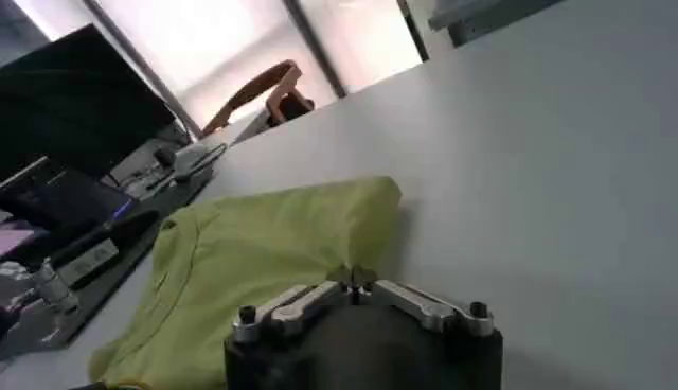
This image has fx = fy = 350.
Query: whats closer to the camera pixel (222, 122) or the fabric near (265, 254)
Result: The fabric near (265, 254).
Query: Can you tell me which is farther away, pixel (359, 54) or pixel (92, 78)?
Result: Pixel (359, 54).
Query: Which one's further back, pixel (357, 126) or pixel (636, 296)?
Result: Pixel (357, 126).
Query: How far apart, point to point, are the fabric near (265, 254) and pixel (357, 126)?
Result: 25.1cm.
